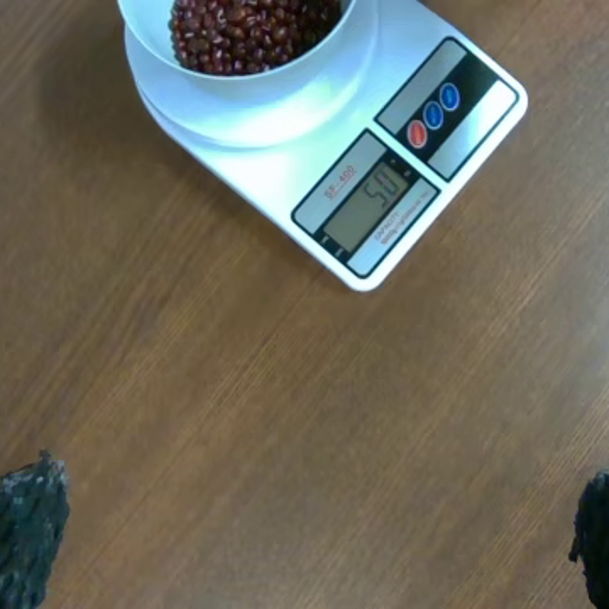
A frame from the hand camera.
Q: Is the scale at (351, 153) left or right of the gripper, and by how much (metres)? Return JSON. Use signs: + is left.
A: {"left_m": -0.011}
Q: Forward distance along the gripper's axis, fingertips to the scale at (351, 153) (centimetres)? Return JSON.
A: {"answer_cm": 24.6}
